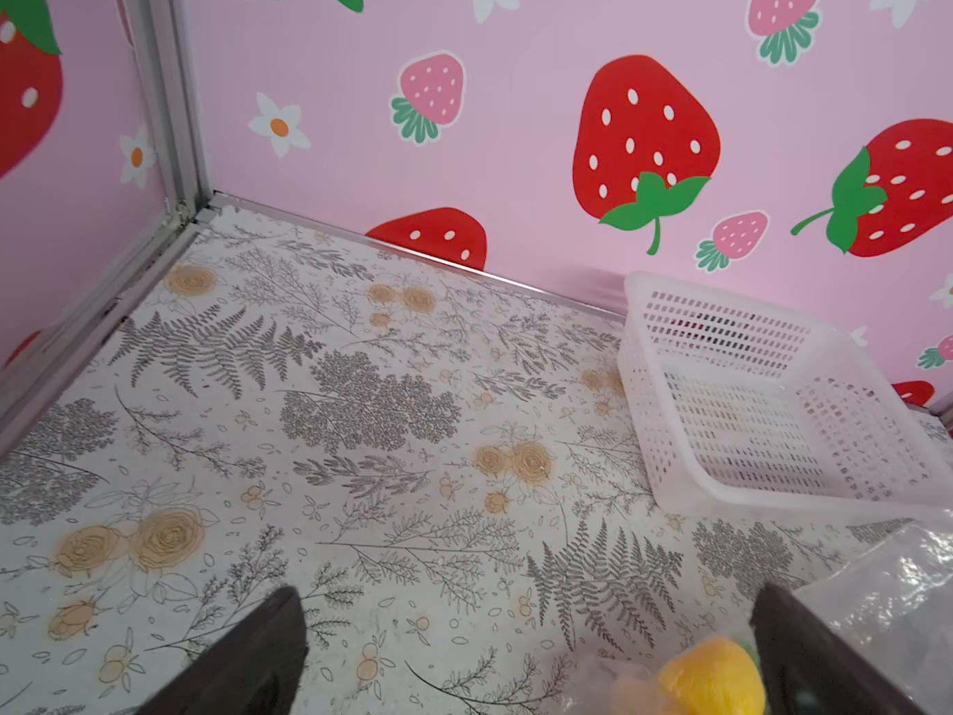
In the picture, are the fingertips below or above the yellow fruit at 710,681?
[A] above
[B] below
[A]
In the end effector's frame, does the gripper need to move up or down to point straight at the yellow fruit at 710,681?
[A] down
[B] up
[A]
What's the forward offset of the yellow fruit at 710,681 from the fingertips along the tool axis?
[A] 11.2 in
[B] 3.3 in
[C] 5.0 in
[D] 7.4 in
[B]
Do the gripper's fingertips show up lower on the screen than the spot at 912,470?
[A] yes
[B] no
[A]
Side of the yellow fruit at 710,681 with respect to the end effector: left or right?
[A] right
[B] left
[A]
